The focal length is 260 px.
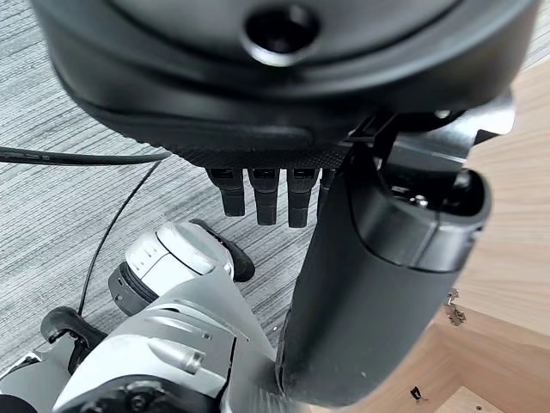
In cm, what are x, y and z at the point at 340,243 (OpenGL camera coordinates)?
(1.2, -0.6, -6.2)

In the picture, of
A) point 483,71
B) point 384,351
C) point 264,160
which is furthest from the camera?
point 264,160

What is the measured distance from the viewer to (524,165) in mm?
392

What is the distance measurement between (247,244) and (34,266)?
0.436 m

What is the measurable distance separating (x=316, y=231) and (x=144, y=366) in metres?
0.107

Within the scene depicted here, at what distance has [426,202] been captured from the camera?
61mm

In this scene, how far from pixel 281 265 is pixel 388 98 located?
0.634 m

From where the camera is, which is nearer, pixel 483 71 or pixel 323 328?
pixel 483 71

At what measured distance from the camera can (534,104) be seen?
363 mm

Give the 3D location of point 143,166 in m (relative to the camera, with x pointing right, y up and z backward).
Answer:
(-0.313, 0.110, -0.567)

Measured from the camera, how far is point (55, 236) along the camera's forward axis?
0.538 metres

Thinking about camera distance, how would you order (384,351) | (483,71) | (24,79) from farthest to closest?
(24,79) > (384,351) > (483,71)

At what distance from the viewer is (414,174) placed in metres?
0.060

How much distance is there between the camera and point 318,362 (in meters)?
0.077

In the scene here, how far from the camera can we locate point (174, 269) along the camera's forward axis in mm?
278

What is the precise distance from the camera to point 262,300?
0.660 metres

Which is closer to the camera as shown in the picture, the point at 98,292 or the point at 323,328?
the point at 323,328

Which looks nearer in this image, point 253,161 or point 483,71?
point 483,71

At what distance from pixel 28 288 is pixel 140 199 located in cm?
28.5

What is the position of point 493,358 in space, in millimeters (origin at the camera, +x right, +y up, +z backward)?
(416, -285, -529)

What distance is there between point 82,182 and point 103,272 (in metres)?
0.193

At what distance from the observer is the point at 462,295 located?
0.555 m

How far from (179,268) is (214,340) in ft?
0.490
